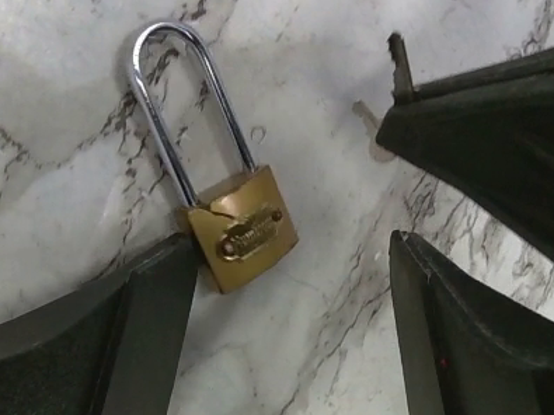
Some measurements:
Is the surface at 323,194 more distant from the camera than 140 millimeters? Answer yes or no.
Yes
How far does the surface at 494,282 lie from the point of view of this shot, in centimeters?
25.5 centimeters
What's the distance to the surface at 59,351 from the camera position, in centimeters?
7.7 centimeters
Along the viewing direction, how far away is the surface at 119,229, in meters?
0.144 meters
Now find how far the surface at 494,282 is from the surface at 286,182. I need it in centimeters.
13.4 centimeters
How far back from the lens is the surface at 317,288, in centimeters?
18.7 centimeters
